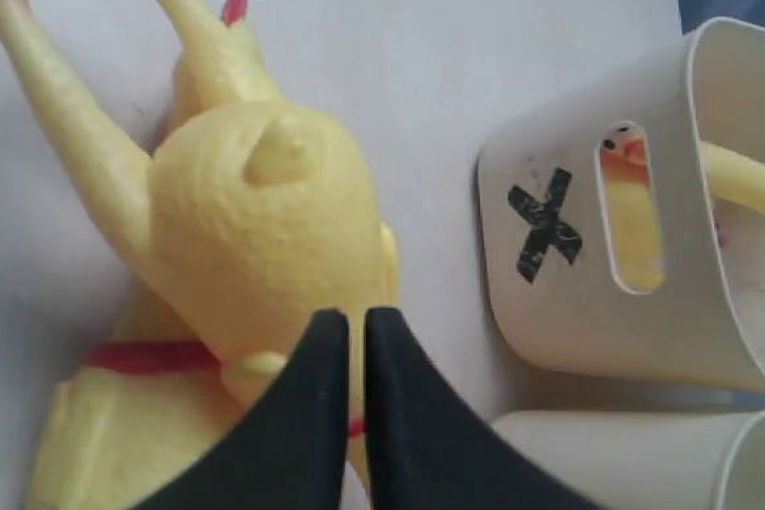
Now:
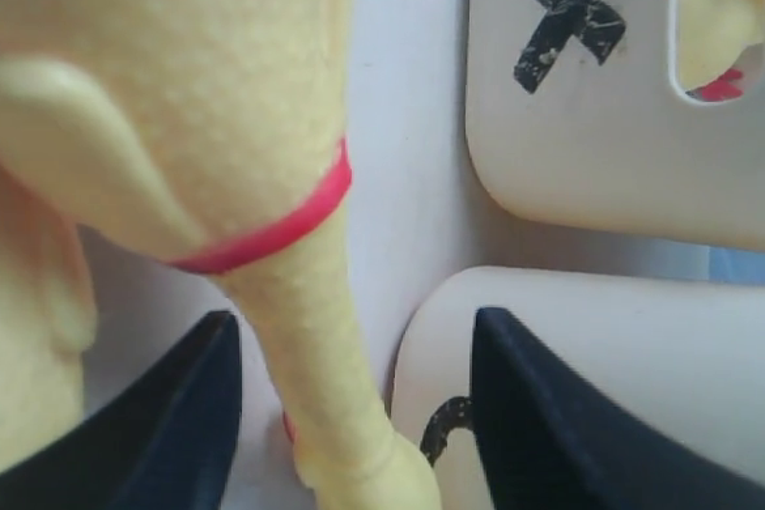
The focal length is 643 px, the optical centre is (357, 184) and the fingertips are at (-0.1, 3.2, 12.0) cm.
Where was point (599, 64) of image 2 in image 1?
[570, 264]
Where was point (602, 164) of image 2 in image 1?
[584, 332]
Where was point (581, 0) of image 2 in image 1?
[552, 221]
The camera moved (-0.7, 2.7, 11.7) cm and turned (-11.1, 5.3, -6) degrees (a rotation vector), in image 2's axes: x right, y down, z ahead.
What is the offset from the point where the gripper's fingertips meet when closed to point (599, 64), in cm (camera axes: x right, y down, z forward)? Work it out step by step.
Same point in image 1: (570, 264)
Lens distortion: small
With the camera's turn undone = (570, 264) rotated by (11.1, -5.3, 6) degrees = (502, 157)
Disparity in x = 502 - 599 = -97 px
Pixels from centre = 502 - 357 = 145 px
Depth = (focal length × move right - pixels from centre × move ahead) / disparity = (643 × (-0.7) - 145 × 11.7) / (-97) = (-450.1 - 1696.5) / (-97) = -2146.6 / (-97) = 22.1 cm
Right of the camera = (x - centre x) × depth / focal length = (599 - 357) × 22.1 / 643 = 8.3 cm
Down from the camera = (y - centre y) × depth / focal length = (64 - 184) × 22.1 / 643 = -4.1 cm
Offset = (right, down, depth) - fingertips = (8.3, -4.1, 22.1) - (-0.1, 3.2, 12.0) = (8.4, -7.3, 10.1) cm
If I closed now, would that point be between the fingertips? no
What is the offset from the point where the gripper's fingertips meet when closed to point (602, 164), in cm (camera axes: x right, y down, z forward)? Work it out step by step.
Same point in image 1: (584, 332)
Lens distortion: small
With the camera's turn undone = (584, 332) rotated by (11.1, -5.3, 6) degrees = (504, 221)
Disparity in x = 504 - 602 = -98 px
Pixels from centre = 504 - 357 = 147 px
Depth = (focal length × move right - pixels from centre × move ahead) / disparity = (643 × (-0.7) - 147 × 11.7) / (-98) = (-450.1 - 1719.9) / (-98) = -2170 / (-98) = 22.1 cm
Right of the camera = (x - centre x) × depth / focal length = (602 - 357) × 22.1 / 643 = 8.4 cm
Down from the camera = (y - centre y) × depth / focal length = (164 - 184) × 22.1 / 643 = -0.7 cm
Offset = (right, down, depth) - fingertips = (8.4, -0.7, 22.1) - (-0.1, 3.2, 12.0) = (8.5, -3.9, 10.1) cm
If I closed now, would that point be between the fingertips? no
